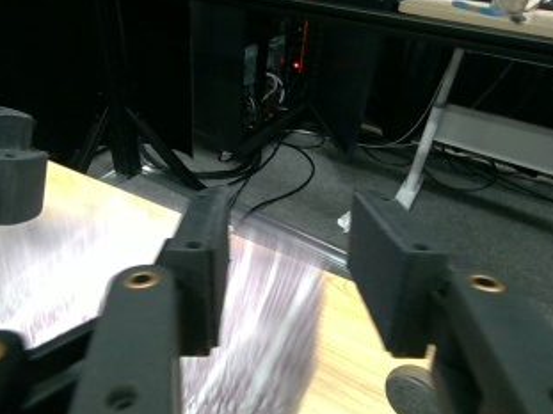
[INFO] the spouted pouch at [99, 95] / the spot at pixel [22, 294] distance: not found
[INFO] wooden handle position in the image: not found
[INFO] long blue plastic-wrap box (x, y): not found
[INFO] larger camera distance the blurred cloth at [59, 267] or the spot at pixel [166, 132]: the spot at pixel [166, 132]
